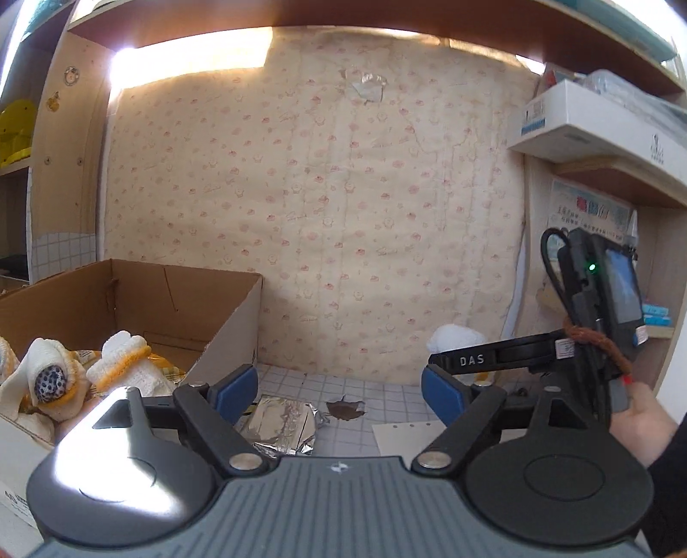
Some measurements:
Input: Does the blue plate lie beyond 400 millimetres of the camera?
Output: can't see any blue plate
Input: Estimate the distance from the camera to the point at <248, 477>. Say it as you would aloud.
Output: fifty-six millimetres
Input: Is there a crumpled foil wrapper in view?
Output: yes
